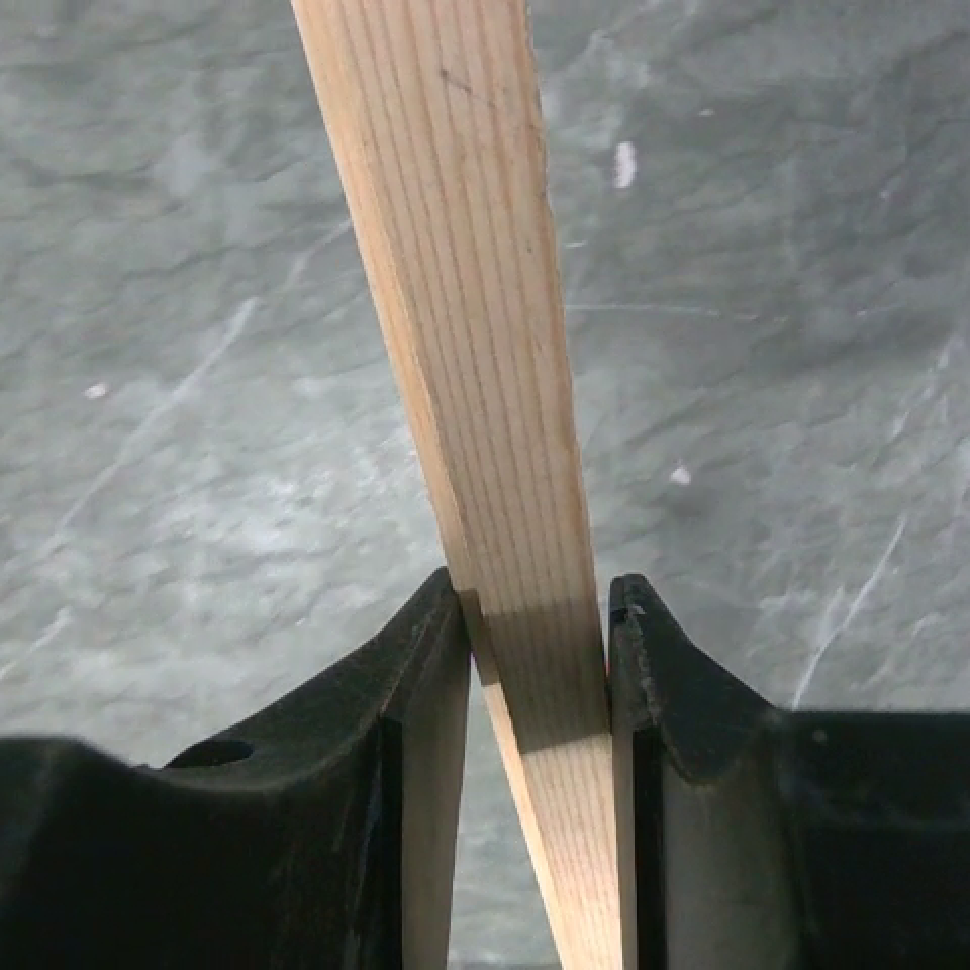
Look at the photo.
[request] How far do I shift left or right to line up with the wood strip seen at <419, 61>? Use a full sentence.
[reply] In the left-right direction, the wood strip seen at <419, 61> is displaced from the claw by 0.011 metres left.
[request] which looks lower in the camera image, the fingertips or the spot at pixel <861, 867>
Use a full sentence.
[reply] The spot at pixel <861, 867> is lower in the camera image.
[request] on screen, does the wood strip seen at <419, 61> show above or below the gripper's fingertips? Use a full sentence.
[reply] The wood strip seen at <419, 61> appears above the gripper's fingertips in the image.
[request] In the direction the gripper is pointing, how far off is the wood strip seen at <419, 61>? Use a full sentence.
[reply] The along-axis distance from the fingertips to the wood strip seen at <419, 61> works out to 0.006 metres.
